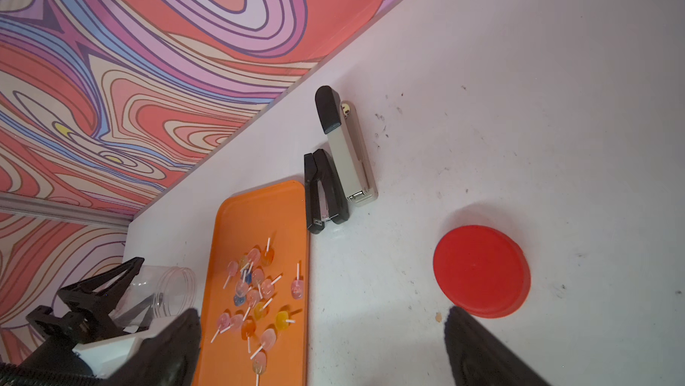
Do you agree or disagree: the gripper isn't to the right of the red lid in the wrist camera image.
Answer:
agree
To tow the red lid toward the nearer side edge of the picture, do you pull it left?
Answer:
no
